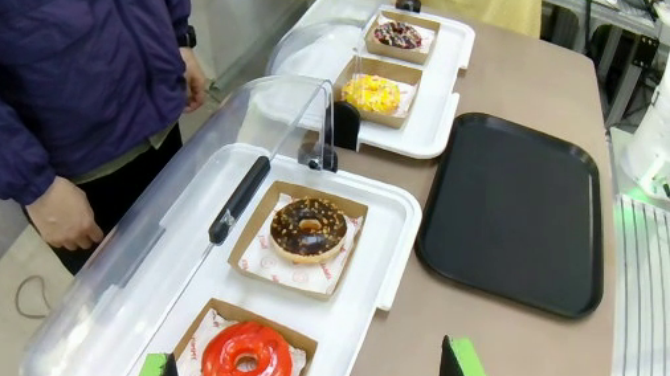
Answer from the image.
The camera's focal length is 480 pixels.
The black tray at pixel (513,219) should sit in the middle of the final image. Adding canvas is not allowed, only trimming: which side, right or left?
left
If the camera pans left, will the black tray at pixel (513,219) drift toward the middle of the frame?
no
